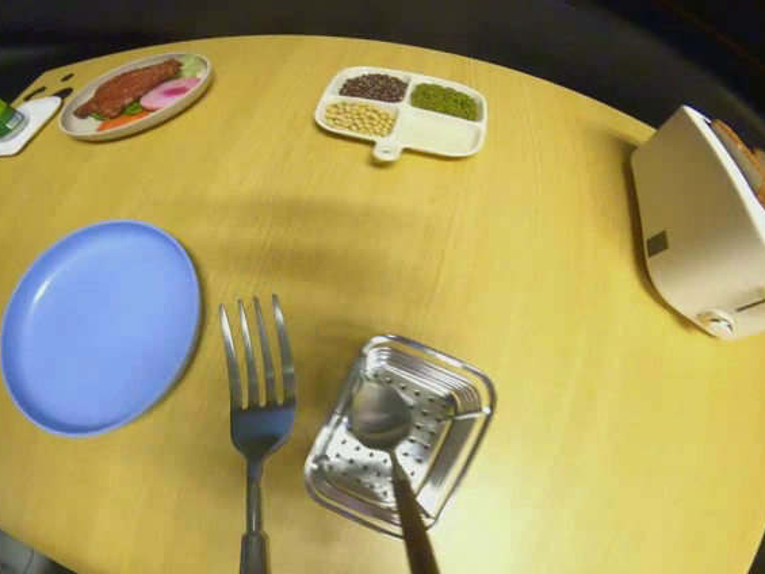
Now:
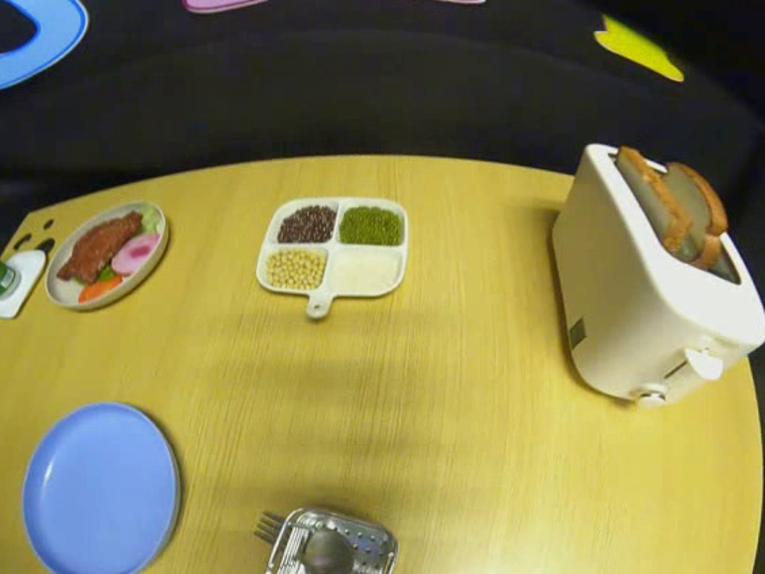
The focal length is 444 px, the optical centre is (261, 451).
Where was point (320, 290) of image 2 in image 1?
[388, 139]
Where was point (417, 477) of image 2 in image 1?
[484, 337]
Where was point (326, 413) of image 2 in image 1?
[386, 258]
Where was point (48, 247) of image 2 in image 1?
[65, 93]
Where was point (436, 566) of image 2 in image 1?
[490, 444]
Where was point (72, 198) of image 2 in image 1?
[100, 56]
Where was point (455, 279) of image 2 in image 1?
[533, 164]
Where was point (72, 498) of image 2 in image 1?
[60, 335]
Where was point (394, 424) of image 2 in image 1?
[462, 279]
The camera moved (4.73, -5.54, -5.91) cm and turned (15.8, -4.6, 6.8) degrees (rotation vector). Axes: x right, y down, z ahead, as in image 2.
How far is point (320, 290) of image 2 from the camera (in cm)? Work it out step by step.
Match in image 1: (388, 139)
Lens distortion: too large to triangulate
Depth ≈ 41.0 cm
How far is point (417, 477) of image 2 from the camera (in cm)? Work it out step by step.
Match in image 1: (484, 337)
Lens distortion: too large to triangulate
Depth ≈ 34.6 cm
